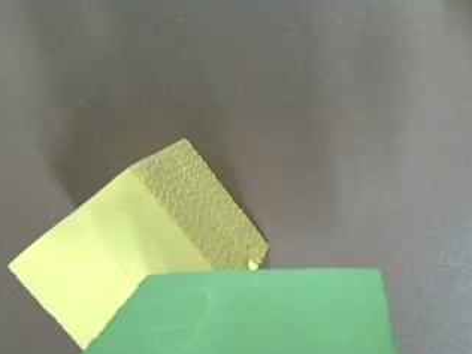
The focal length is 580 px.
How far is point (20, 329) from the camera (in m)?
0.283
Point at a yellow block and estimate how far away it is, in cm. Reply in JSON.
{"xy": [165, 217], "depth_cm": 19.3}
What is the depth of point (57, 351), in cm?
28.6
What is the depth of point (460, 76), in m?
0.225
